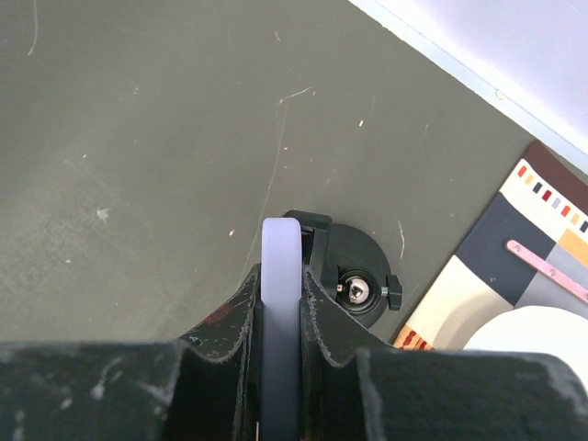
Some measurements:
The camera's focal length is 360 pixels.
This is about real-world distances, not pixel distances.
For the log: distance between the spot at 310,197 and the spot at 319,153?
Between the spot at 310,197 and the spot at 319,153, the distance is 5 cm.
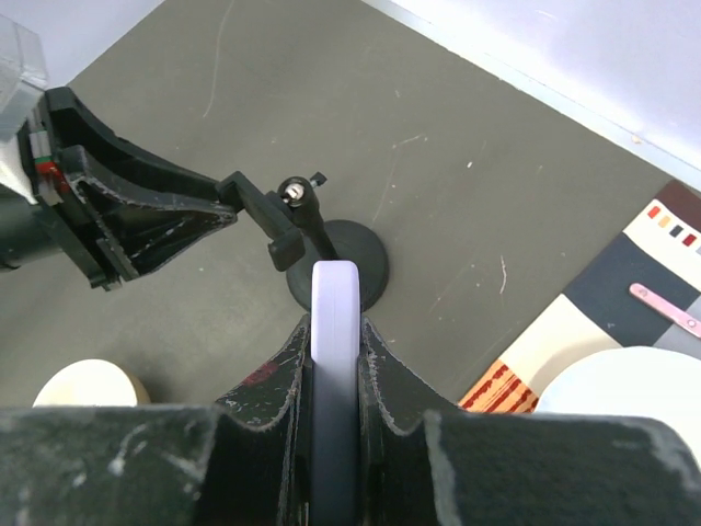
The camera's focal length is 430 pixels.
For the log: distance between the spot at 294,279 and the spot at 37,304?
Between the spot at 294,279 and the spot at 37,304, the distance is 33 cm.
